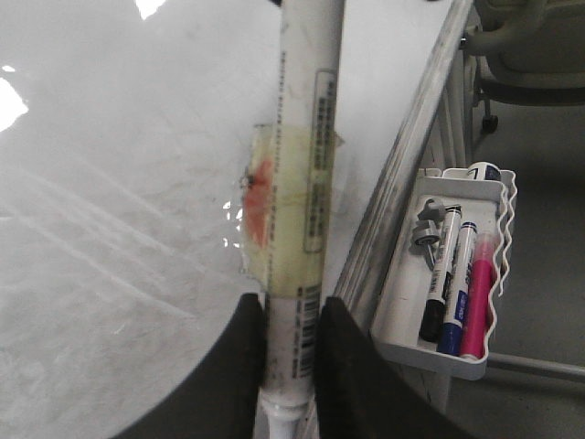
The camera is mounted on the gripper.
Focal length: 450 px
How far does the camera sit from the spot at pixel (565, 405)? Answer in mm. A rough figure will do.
988
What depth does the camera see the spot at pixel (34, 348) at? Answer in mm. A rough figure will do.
144
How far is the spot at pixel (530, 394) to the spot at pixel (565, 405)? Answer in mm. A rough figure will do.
69
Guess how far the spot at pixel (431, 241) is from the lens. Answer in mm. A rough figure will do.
428
